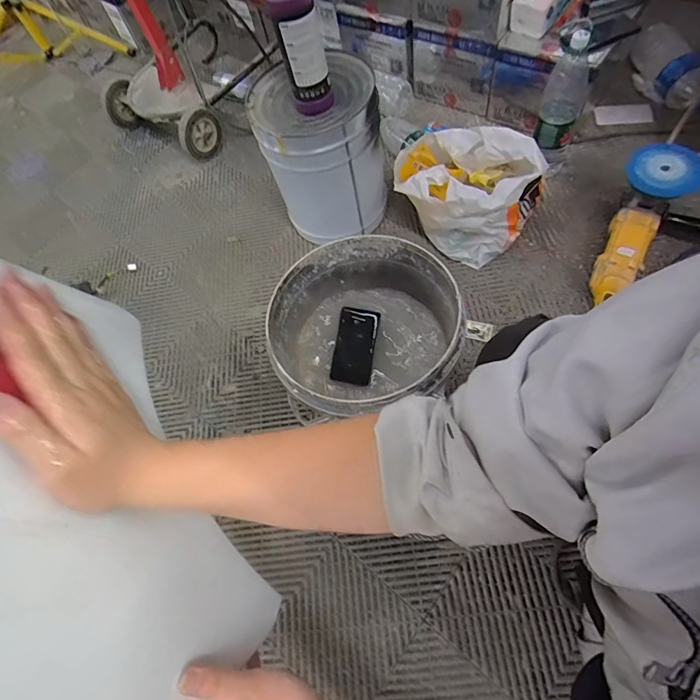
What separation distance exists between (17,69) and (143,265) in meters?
1.011

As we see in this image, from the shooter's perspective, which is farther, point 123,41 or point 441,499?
point 123,41

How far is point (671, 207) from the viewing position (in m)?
0.804

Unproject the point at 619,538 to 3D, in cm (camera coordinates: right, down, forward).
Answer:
(14.0, 9.8, 21.9)

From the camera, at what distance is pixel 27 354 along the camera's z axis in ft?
0.965

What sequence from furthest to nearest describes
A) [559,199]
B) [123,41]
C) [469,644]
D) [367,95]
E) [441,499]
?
[123,41] > [559,199] > [367,95] > [469,644] > [441,499]

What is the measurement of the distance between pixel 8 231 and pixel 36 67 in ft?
2.291

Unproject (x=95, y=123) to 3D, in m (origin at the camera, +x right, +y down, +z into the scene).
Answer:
(-0.841, -0.749, 1.394)

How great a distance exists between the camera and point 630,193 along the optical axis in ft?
2.746

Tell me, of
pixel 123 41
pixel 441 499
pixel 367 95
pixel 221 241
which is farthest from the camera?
pixel 123 41

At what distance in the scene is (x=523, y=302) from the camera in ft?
3.086

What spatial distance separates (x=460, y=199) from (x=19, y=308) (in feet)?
2.617

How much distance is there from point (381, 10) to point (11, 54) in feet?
4.380

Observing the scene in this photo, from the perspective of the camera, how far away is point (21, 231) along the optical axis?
4.121 feet

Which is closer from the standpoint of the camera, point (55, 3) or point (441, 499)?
point (441, 499)

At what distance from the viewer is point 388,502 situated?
345 mm

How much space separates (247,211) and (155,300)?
35.9 cm

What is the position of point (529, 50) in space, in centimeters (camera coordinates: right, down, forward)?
(42.5, -70.9, 99.7)

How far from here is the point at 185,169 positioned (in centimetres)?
128.5

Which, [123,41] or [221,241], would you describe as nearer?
[221,241]

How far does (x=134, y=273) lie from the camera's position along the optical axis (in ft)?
3.801

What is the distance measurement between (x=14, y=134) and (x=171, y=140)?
0.572m

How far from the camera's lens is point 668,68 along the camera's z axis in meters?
0.974
